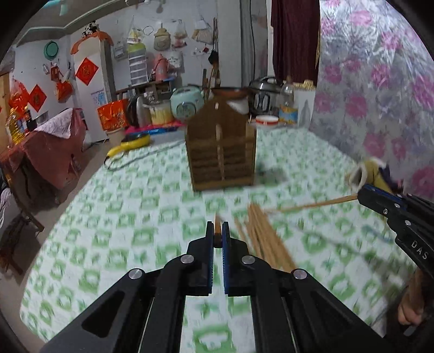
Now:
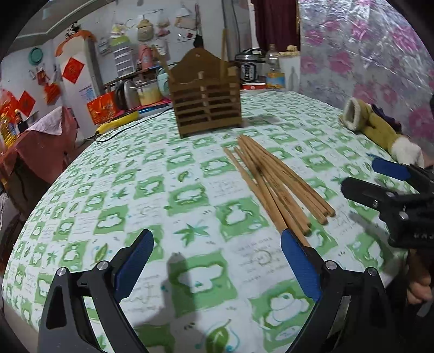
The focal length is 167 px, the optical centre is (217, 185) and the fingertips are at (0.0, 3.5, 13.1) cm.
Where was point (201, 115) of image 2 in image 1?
[215, 174]
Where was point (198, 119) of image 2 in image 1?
[212, 177]
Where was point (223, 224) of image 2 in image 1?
[230, 303]
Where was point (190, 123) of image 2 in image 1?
[204, 181]
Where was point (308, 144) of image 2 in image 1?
[310, 217]
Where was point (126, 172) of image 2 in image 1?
[143, 229]
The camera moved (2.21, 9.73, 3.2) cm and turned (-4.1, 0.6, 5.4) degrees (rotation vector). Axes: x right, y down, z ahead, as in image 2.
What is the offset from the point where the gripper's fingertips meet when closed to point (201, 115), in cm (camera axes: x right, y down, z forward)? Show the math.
Match in image 1: (215, 174)
Lens distortion: too large to triangulate
Estimated depth ≈ 32.5 cm
Right of the camera ≈ -3.4 cm
Down from the camera ≈ -14.4 cm
From the fingertips = (right, down, depth) - fingertips = (-3.4, -14.4, 32.5) - (0.0, 3.5, 13.1) = (-3.4, -17.9, 19.4) cm
Between the fingers? no
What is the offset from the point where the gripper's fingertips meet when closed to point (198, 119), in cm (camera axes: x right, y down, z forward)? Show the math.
Match in image 1: (212, 177)
Lens distortion: too large to triangulate
Estimated depth ≈ 32.9 cm
Right of the camera ≈ -4.0 cm
Down from the camera ≈ -13.7 cm
From the fingertips = (right, down, depth) - fingertips = (-4.0, -13.7, 32.9) - (0.0, 3.5, 13.1) = (-4.0, -17.2, 19.8) cm
Between the fingers? no
